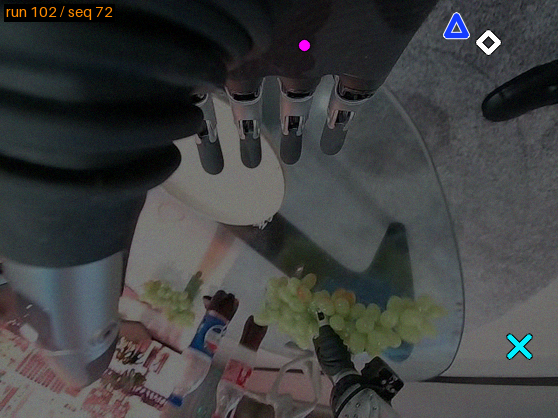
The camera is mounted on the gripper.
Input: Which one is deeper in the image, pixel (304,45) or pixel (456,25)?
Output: Pixel (456,25) is further.
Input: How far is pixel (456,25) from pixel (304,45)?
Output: It's about 59.8cm.
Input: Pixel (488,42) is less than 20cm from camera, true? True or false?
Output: False.
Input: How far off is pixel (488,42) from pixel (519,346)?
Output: Around 111.9cm, point to point.
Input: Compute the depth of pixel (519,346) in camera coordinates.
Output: Maybe 104.2cm.
